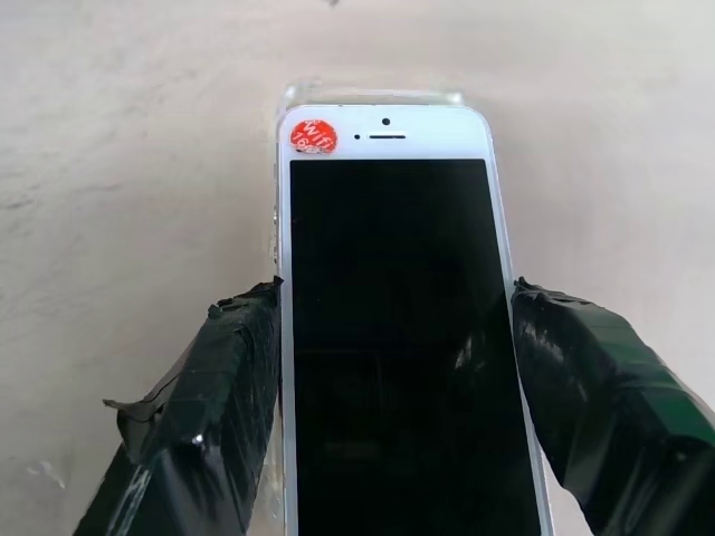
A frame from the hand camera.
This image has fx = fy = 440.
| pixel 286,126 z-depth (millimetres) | 113 |
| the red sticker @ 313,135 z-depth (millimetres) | 113 |
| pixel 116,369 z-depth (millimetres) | 101 |
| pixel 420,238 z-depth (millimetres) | 107 |
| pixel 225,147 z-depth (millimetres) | 122 |
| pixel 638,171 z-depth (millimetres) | 132 |
